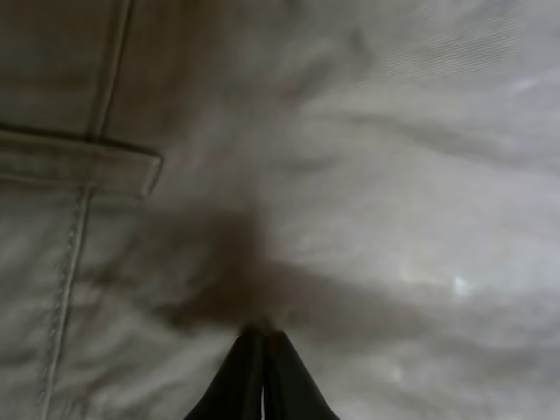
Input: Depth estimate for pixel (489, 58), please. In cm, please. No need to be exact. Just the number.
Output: 9
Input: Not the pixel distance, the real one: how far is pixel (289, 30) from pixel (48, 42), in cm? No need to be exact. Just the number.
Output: 5
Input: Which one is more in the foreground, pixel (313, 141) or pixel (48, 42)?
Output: pixel (48, 42)
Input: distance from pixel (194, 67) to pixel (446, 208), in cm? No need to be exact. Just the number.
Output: 8
